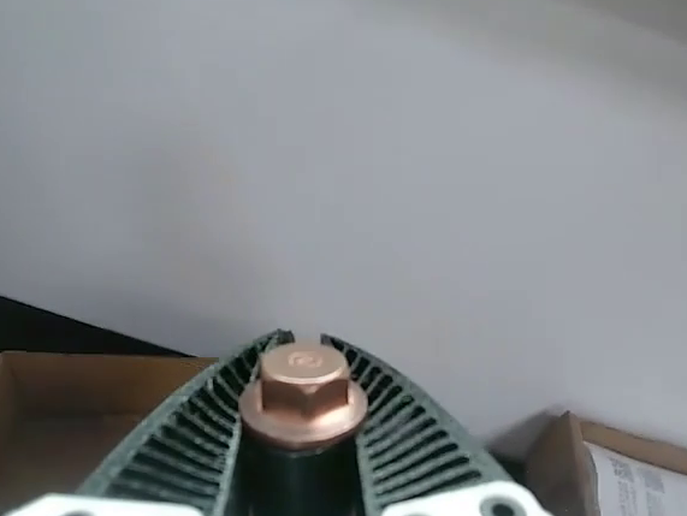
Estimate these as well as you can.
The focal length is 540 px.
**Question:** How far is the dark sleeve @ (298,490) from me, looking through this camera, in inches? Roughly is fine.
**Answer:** approximately 4 inches

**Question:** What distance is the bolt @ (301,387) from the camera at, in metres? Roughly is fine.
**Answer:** approximately 0.09 metres

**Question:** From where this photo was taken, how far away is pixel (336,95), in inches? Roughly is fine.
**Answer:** approximately 9 inches

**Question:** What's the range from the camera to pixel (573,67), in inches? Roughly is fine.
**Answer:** approximately 8 inches

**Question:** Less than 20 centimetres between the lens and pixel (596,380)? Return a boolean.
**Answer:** false

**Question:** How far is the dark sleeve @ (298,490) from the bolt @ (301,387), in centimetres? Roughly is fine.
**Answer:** approximately 2 centimetres

